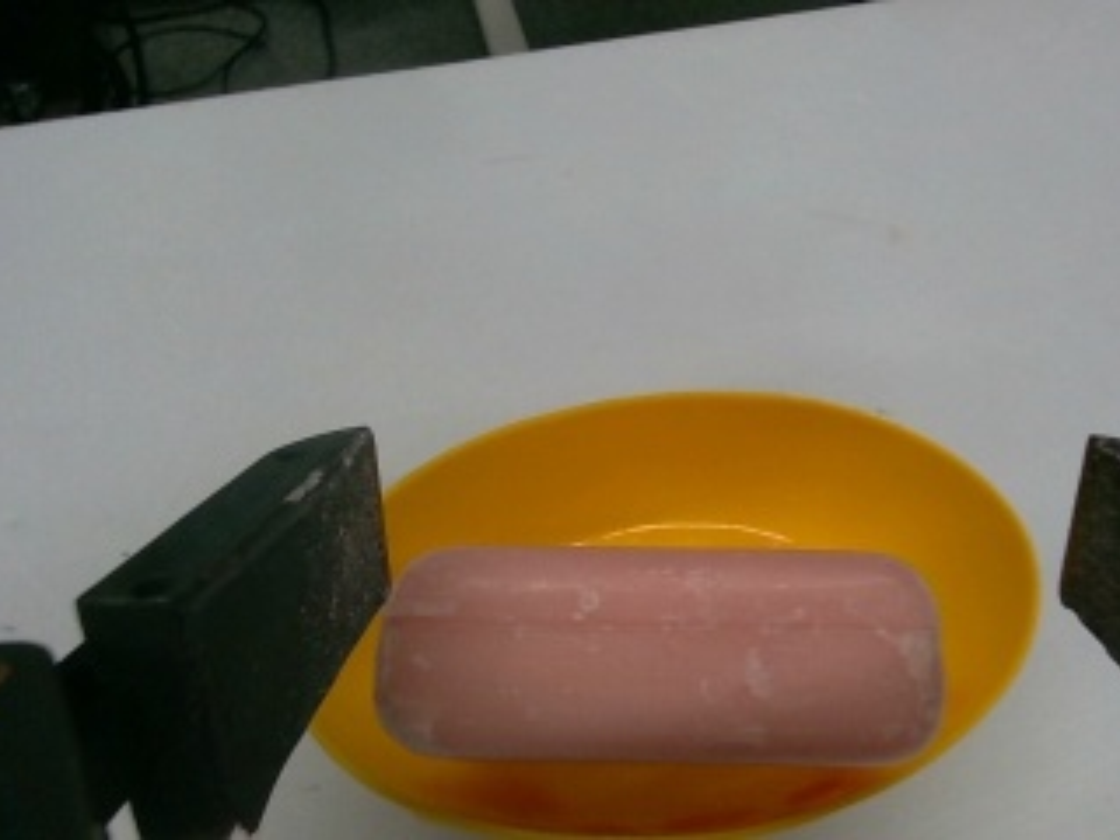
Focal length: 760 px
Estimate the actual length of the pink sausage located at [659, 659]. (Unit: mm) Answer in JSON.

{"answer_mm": 74}

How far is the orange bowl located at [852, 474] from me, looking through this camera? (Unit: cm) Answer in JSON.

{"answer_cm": 15.4}

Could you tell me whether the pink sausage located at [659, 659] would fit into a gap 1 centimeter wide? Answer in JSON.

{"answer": false}

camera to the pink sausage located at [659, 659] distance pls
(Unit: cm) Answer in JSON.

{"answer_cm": 10.0}

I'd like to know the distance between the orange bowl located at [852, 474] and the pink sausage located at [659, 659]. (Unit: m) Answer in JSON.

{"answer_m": 0.070}

